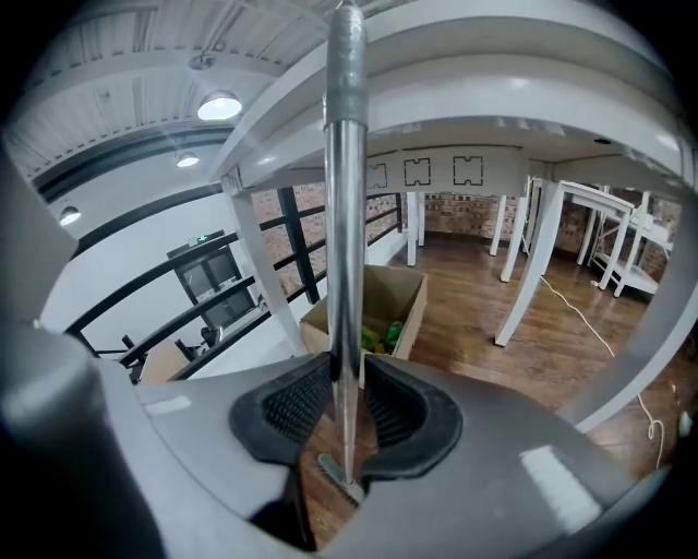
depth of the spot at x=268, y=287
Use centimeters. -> 43.2 cm
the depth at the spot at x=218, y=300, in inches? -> 20.4 in
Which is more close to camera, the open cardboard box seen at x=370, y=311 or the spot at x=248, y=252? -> the spot at x=248, y=252
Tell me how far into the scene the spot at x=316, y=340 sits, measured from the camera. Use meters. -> 0.475 m
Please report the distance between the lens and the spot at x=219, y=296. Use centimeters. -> 51.8 cm
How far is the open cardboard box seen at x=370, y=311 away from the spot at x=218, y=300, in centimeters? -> 72.1 cm
